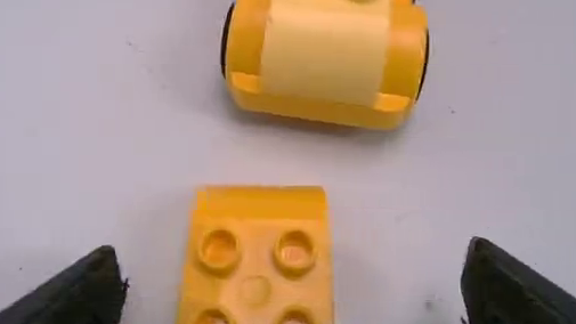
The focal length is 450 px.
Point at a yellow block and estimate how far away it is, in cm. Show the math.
Pixel: (254, 310)
Edge pixels: (184, 280), (331, 280)
Apparent span = 331 − 184 = 147 px
Physical span ≈ 3.2 cm
Distance = focal length × physical span / apparent span = 450 × 3.2 / 147 = 9.8 cm
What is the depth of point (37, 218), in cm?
12.3
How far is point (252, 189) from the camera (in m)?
0.11
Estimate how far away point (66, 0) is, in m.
0.18
